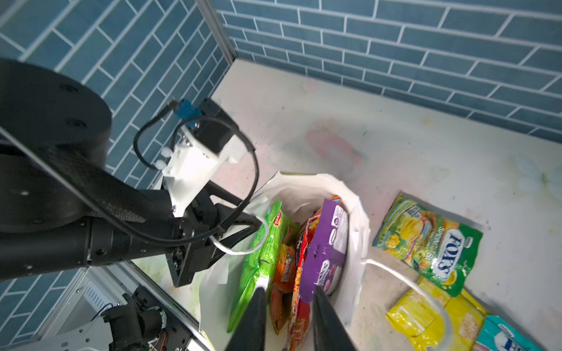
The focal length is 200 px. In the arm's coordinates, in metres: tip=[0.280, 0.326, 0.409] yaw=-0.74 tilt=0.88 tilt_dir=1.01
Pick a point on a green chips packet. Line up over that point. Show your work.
Green chips packet: at (261, 252)
Spot straight below the gripper: (314, 279)
Error right in the picture ≈ -0.077 m
Error up in the picture ≈ 0.033 m
Picture right, in the arm's axes = (cos(yaw), sin(yaw)) = (cos(-0.74), sin(-0.74)) = (0.738, -0.674)
Picture up, in the arm's axes = (-sin(yaw), cos(yaw)) = (0.674, 0.738)
Move = error right · picture right + error up · picture up = -0.077 · (0.738, -0.674) + 0.033 · (0.674, 0.738) = (-0.035, 0.076) m
Target = tip + move = (0.280, 0.326) + (-0.035, 0.076) = (0.245, 0.402) m
Distance to move = √((-0.035)² + 0.076²) = 0.084 m
Lined up before moving (within 0.02 m)? 0.084 ≥ 0.02, so no
